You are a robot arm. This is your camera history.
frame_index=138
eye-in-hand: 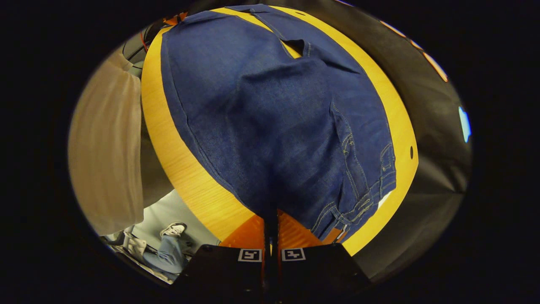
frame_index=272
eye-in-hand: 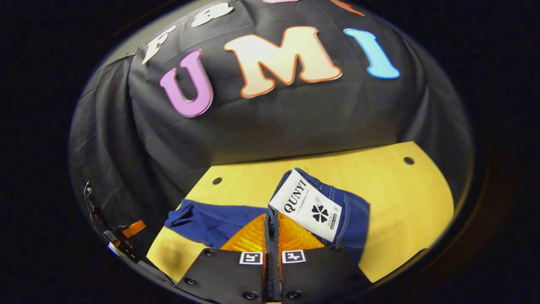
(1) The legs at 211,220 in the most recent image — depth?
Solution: 37.7 centimeters from the camera.
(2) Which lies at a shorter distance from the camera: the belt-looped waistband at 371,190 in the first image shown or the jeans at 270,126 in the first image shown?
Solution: The jeans, by the look of it.
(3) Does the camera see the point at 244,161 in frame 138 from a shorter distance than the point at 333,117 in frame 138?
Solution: Yep
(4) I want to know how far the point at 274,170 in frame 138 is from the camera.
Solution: I'd estimate 15.9 centimeters.
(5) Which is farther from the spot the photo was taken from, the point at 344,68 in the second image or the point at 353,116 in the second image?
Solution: The point at 353,116 in the second image lies farther out.
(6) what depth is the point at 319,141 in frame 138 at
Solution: 17.1 centimeters or so.
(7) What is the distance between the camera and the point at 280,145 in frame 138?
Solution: It's roughly 16.0 centimeters from the lens.
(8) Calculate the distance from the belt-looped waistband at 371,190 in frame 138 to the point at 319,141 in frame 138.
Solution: I get 16.0 centimeters.
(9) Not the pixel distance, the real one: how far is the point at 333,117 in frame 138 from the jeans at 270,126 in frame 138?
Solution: Around 9.9 centimeters, point to point.
